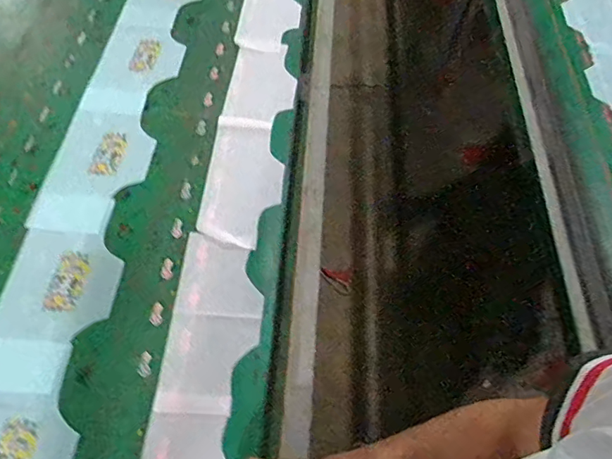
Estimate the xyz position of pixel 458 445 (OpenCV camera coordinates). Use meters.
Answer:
(0.162, 0.230, 0.501)

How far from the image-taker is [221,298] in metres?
0.738

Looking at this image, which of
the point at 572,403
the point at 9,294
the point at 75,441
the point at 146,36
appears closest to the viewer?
the point at 572,403

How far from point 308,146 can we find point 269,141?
7.6 centimetres

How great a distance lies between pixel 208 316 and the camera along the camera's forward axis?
2.358 ft

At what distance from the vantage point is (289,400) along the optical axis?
0.674 meters

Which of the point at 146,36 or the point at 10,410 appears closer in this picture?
the point at 10,410

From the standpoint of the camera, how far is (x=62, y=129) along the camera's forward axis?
0.911 m

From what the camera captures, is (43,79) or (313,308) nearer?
(313,308)

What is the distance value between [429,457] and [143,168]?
2.186 feet

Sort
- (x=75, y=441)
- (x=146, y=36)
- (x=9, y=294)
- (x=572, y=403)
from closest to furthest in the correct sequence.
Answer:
(x=572, y=403)
(x=75, y=441)
(x=9, y=294)
(x=146, y=36)

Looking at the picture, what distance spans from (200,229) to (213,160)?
0.147 m

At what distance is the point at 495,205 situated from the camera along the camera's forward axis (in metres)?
0.918

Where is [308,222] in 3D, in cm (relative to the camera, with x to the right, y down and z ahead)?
(0.5, -1.2, 82.7)

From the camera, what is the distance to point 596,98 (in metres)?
1.061

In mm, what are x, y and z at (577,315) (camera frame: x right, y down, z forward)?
(471, 148, 814)

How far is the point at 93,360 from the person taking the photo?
68.0 centimetres

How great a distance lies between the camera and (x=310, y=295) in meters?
0.770

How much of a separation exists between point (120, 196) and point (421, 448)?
0.633 metres

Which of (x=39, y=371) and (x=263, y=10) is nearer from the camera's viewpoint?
(x=39, y=371)

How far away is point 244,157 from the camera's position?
0.884 m

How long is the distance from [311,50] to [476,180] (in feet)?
1.515

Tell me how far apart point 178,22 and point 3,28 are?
1.277 feet
